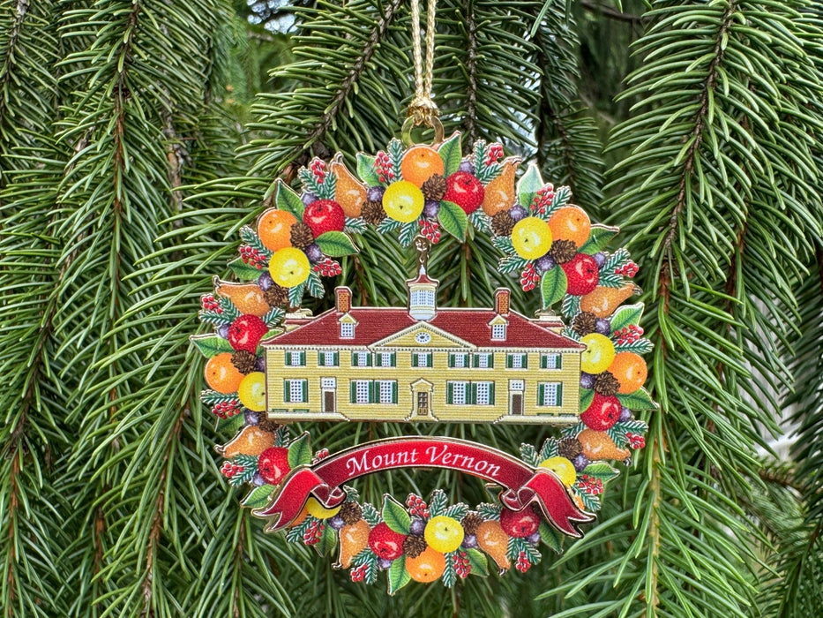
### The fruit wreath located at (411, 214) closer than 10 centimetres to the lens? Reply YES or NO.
NO

